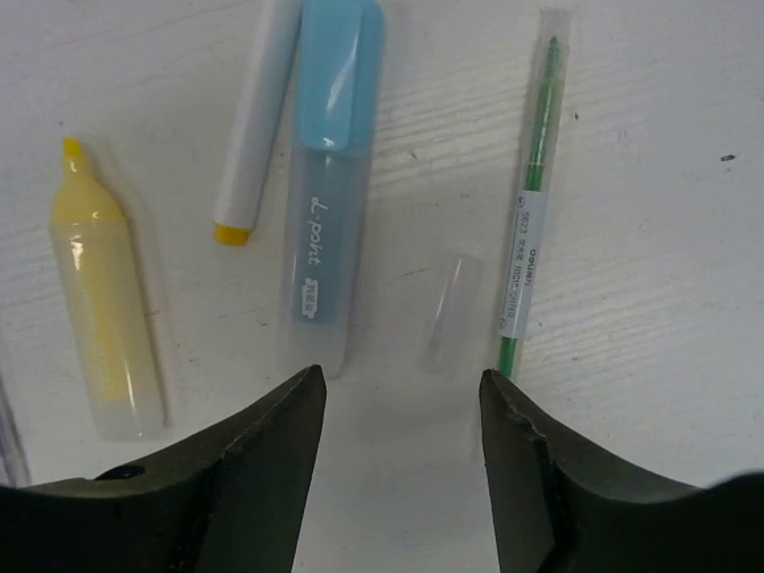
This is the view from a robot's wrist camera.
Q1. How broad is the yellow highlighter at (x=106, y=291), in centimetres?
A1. 2.6 cm

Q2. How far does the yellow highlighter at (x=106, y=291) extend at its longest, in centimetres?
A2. 10.6 cm

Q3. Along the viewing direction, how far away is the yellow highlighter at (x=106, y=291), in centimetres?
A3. 17.0 cm

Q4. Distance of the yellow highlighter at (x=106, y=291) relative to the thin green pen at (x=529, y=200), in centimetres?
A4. 14.3 cm

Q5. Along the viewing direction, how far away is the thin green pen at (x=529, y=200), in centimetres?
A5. 16.9 cm

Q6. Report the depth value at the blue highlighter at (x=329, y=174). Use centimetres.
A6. 15.7 cm

